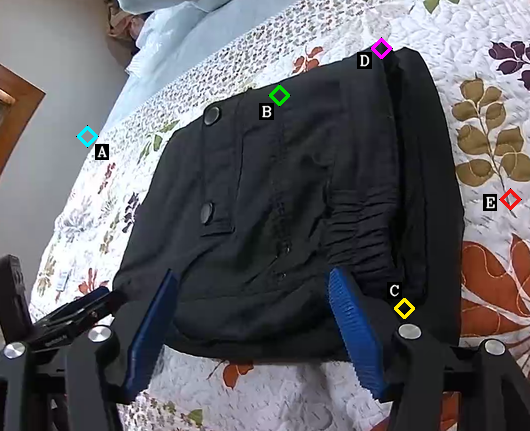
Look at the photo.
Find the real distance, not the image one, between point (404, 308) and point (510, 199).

0.100 m

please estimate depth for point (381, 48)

0.160 m

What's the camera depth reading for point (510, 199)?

0.146 m

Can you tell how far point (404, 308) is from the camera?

0.134 m

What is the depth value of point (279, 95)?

0.210 m

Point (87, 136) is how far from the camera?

1.548 m

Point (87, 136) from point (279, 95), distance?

1.731 m

